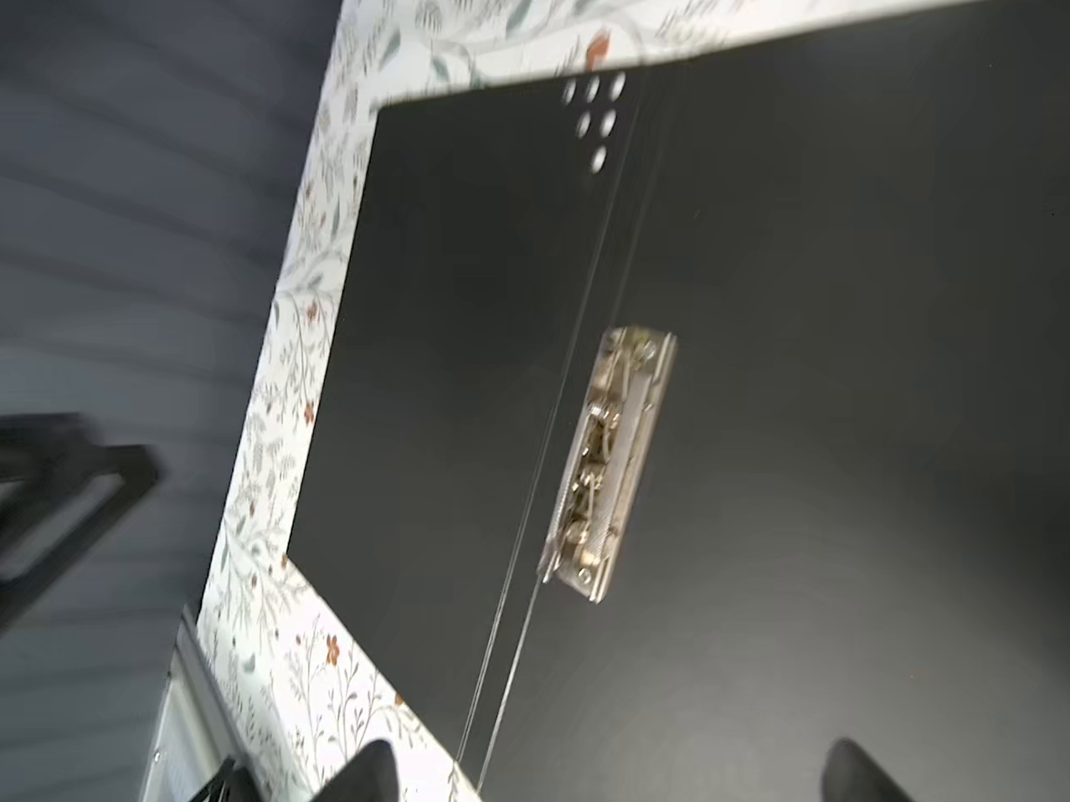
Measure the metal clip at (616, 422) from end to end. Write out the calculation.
Real span ≈ 10.1 cm
Opposite edges: (570, 585), (643, 328)
Apparent span = √((643 - 570)² + (585 - 328)²) = 267 px
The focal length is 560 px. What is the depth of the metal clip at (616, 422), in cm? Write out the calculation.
Depth = focal length × real span / apparent span = 560 × 10.1 / 267 = 21.2 cm
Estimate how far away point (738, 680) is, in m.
0.18
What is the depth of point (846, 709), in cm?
16.1
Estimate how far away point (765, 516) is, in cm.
18.2
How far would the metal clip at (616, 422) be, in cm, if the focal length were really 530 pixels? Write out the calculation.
Depth = focal length × real span / apparent span = 530 × 10.1 / 267 = 20.0 cm
